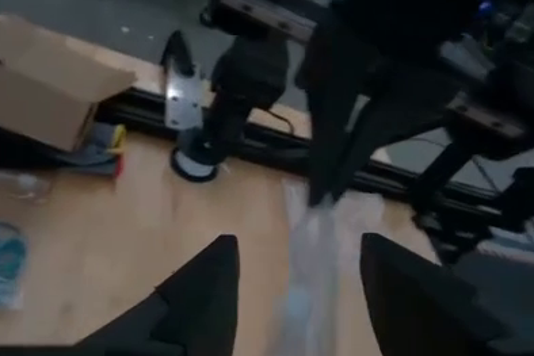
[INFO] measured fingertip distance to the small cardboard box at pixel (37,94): 14.3 inches
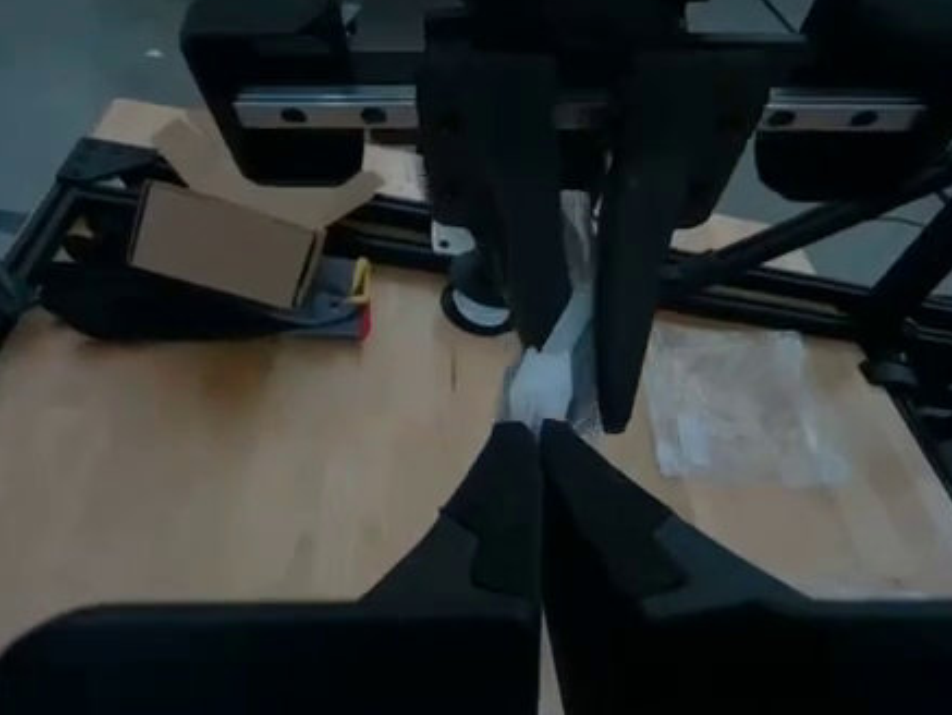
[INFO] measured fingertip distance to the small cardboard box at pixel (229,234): 14.2 inches
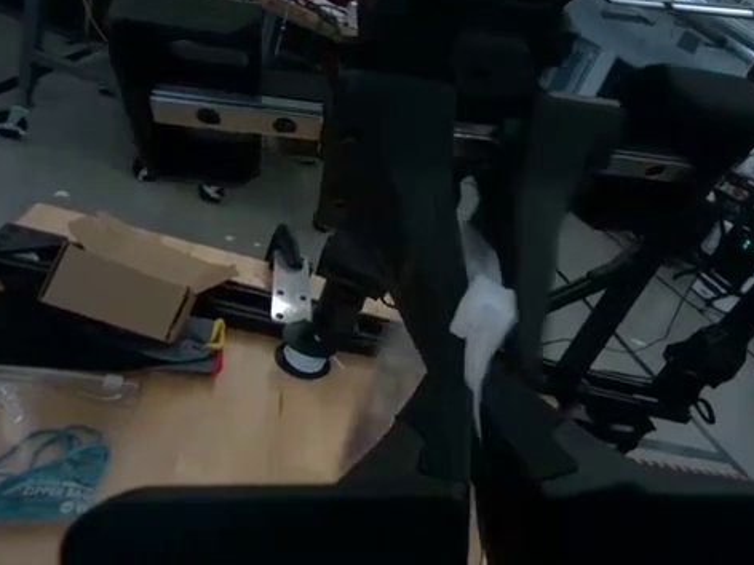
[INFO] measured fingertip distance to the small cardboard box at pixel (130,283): 16.2 inches
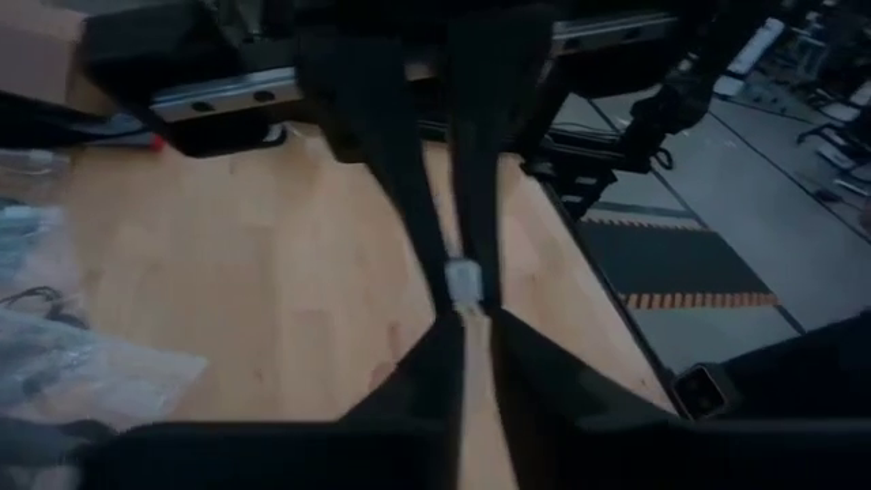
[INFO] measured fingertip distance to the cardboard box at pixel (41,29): 17.3 inches
